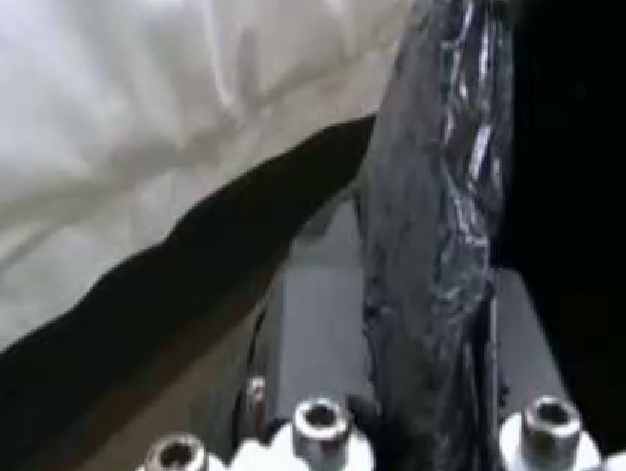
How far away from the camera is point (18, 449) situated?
420 mm

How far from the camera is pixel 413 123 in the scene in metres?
0.114

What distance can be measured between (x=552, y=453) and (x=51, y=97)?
27.8cm

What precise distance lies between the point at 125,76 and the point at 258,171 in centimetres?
23.1

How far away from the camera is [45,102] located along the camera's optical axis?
31.4 cm

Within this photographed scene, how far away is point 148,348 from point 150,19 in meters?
0.217

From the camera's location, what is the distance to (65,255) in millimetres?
367

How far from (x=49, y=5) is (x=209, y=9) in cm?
10.7

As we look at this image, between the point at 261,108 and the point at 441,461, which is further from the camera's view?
the point at 261,108

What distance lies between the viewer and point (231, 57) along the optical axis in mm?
423

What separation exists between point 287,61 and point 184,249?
0.410ft

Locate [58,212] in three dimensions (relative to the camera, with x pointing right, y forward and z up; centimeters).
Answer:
(-12.3, 34.9, 0.8)

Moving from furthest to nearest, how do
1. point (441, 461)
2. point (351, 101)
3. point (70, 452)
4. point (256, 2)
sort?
1. point (351, 101)
2. point (70, 452)
3. point (256, 2)
4. point (441, 461)

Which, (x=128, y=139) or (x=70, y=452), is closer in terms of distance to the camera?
(x=128, y=139)

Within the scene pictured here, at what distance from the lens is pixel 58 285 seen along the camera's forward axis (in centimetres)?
37.2

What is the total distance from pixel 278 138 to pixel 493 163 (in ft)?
1.381

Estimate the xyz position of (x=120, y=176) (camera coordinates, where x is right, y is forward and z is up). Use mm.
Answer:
(-101, 380, 23)

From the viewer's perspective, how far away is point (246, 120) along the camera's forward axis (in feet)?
1.557

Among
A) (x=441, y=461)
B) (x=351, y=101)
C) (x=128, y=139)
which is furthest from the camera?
(x=351, y=101)

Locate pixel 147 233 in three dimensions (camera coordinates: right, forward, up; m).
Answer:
(-0.098, 0.425, 0.001)

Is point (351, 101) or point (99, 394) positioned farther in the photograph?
point (351, 101)

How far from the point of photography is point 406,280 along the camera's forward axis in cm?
10.5

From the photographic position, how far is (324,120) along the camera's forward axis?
56.4cm
